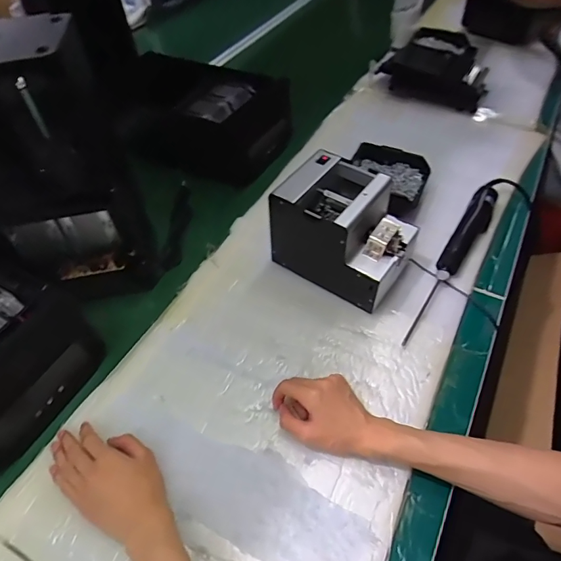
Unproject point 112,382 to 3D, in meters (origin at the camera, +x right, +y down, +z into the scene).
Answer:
(-0.221, 0.134, 0.562)

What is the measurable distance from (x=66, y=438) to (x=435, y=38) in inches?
44.43

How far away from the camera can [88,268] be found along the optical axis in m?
0.68

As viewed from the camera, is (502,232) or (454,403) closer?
(454,403)

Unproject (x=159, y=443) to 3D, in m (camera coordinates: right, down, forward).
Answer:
(-0.144, 0.194, 0.510)

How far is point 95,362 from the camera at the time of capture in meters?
0.58

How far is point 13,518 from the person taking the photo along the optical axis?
1.510ft

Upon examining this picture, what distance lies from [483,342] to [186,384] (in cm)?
40.5

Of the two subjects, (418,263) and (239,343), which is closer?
(239,343)

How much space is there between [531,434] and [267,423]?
2.705 feet

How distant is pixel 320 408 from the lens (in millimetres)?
480

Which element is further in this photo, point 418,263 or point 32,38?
point 418,263

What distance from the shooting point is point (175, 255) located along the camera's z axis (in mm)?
709

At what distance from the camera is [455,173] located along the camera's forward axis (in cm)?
94.7

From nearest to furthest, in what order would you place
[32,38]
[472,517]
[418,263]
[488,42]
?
[32,38]
[472,517]
[418,263]
[488,42]

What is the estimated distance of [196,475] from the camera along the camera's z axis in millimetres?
486

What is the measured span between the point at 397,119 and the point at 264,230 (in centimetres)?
45.1

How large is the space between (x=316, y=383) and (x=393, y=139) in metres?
0.64

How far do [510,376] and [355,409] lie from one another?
77.2 centimetres

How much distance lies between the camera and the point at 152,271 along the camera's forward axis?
2.280 feet

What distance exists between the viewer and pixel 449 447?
1.471 ft

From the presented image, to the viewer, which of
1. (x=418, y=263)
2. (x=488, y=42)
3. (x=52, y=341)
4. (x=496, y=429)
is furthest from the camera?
(x=488, y=42)

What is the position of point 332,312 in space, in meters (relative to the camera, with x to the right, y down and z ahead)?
(0.076, 0.047, 0.631)
